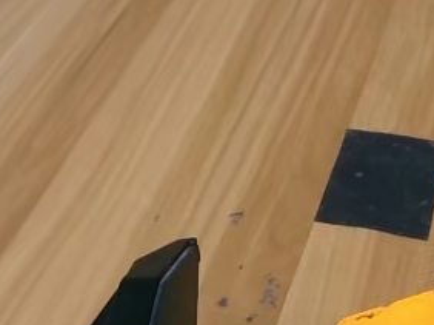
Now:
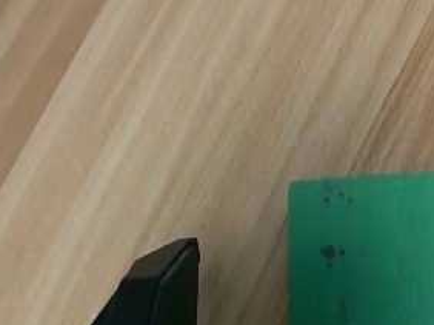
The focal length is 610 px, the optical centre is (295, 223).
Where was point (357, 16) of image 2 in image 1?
hidden
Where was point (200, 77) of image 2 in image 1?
out of view
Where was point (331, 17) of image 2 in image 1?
hidden
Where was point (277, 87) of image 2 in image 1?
out of view
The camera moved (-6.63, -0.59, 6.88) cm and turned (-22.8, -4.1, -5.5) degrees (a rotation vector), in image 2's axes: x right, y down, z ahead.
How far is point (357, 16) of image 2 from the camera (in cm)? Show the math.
Match in image 1: hidden, so can't triangulate
Depth ≈ 18.9 cm
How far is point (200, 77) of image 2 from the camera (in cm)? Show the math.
Match in image 1: out of view, so can't triangulate
Depth ≈ 19.1 cm
